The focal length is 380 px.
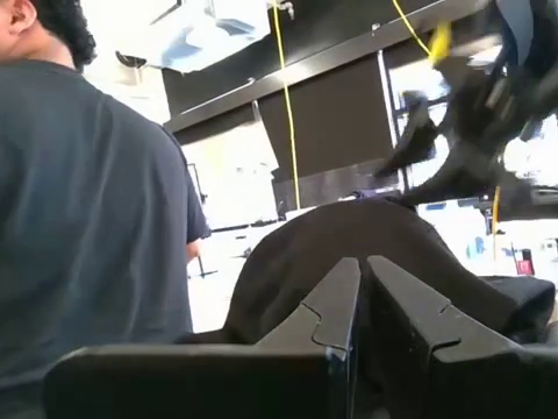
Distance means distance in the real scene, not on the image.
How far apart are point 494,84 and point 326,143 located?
3.388 m

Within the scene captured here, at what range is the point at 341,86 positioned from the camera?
3.530m

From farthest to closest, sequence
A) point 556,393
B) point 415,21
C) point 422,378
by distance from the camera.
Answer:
point 415,21 → point 422,378 → point 556,393

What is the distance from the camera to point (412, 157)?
1.189 ft

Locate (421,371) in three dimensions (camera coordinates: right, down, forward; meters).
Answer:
(0.024, 0.027, 0.060)

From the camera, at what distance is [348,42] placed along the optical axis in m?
3.427

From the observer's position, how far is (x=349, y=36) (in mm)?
3414

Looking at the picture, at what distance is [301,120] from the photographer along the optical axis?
374.6 cm

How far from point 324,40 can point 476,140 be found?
3.570 metres

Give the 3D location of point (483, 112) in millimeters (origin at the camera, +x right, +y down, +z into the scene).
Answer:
(178, -85, 310)

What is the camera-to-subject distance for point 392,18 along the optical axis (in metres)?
3.211

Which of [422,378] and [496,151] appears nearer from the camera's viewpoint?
[422,378]

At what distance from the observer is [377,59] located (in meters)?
3.358

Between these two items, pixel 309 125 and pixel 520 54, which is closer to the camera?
pixel 520 54

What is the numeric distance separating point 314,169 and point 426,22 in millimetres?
1612

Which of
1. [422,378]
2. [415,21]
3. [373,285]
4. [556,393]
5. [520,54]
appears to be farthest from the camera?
[415,21]

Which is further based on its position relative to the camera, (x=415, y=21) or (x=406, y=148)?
(x=415, y=21)

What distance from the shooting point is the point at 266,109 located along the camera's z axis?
3940 millimetres

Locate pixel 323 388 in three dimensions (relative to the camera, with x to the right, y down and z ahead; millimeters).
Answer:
(4, 17, 35)

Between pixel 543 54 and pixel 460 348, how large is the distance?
0.348 metres

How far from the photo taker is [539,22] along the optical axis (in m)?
0.288

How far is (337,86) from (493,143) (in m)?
3.439

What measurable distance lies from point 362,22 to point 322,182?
4.899ft
